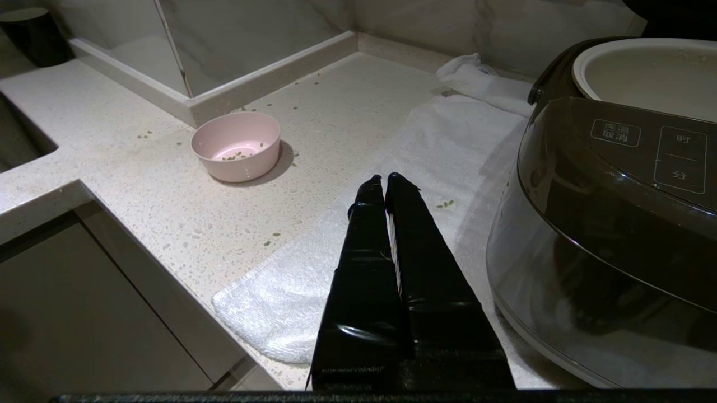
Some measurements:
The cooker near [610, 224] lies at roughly 0.17 meters from the camera.
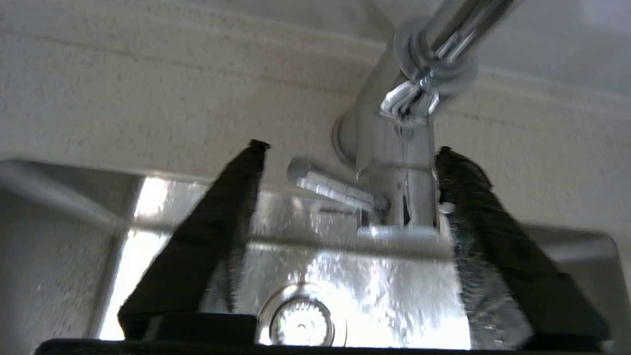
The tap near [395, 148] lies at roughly 0.16 meters from the camera.
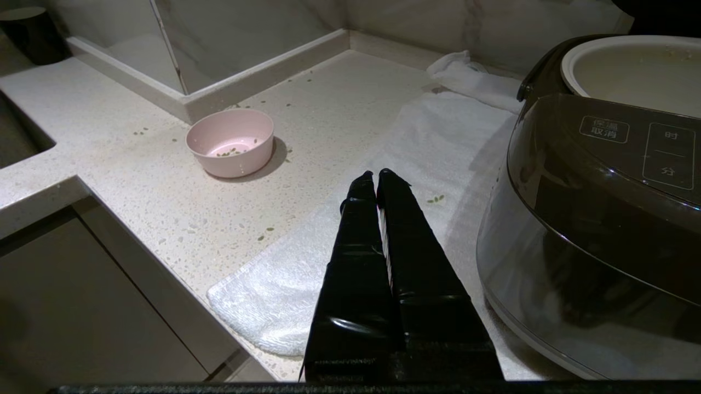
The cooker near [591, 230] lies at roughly 0.18 meters from the camera.
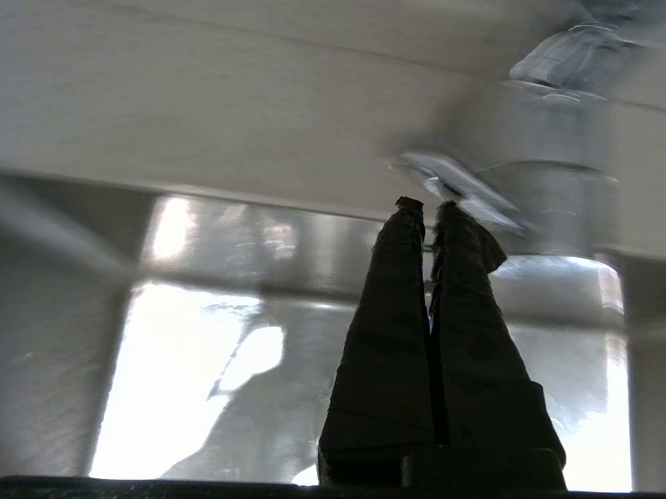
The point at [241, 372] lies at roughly 0.39 meters from the camera.
